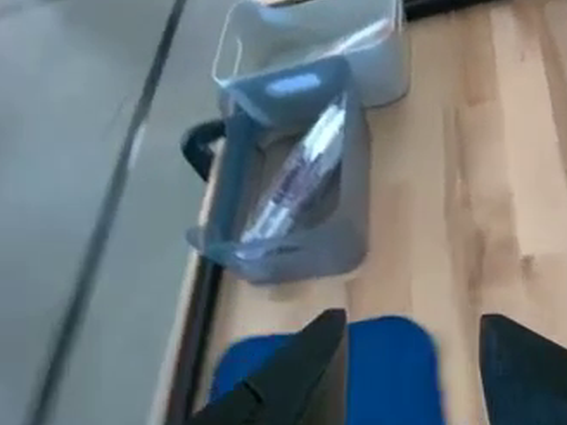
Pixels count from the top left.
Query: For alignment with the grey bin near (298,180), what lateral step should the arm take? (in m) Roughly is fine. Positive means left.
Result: 0.07
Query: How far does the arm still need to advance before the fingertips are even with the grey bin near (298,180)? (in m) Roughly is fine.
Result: 0.41
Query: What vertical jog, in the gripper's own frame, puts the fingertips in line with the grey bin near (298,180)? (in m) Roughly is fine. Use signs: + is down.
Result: 0.07
